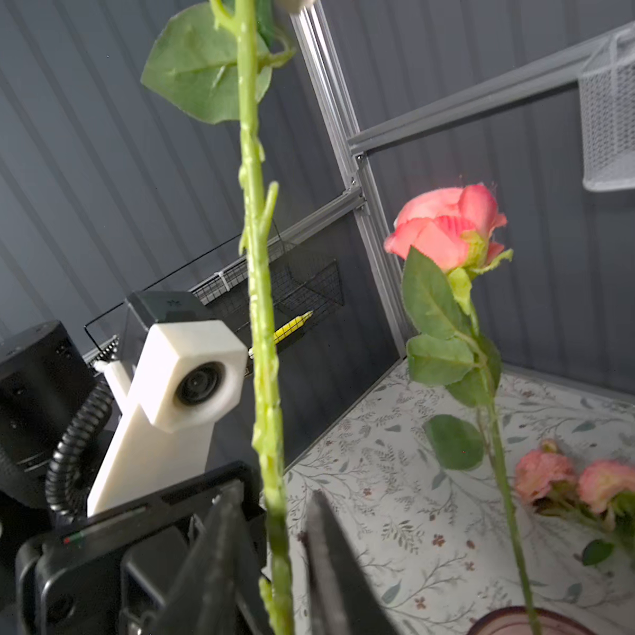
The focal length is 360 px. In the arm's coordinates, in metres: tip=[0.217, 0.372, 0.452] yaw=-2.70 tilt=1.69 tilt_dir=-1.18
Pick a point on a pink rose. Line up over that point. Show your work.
Pink rose: pixel (447, 226)
Going straight down, the gripper lands: below the image
Offset right in the image ≈ 0.129 m
Offset up in the image ≈ 0.169 m
Image right, in the arm's axes = (cos(yaw), sin(yaw)) = (cos(-2.70), sin(-2.70)) = (-0.904, -0.427)
Image up, in the arm's axes = (-sin(yaw), cos(yaw)) = (0.427, -0.904)
Move = offset right × image right + offset up × image up = 0.129 × (-0.904, -0.427) + 0.169 × (0.427, -0.904) = (-0.044, -0.208) m
Target = tip + move = (0.217, 0.372) + (-0.044, -0.208) = (0.173, 0.164) m
Length of the move = √((-0.044)² + (-0.208)²) = 0.213 m
Lined up already (within 0.02 m)? 0.213 ≥ 0.02, so no
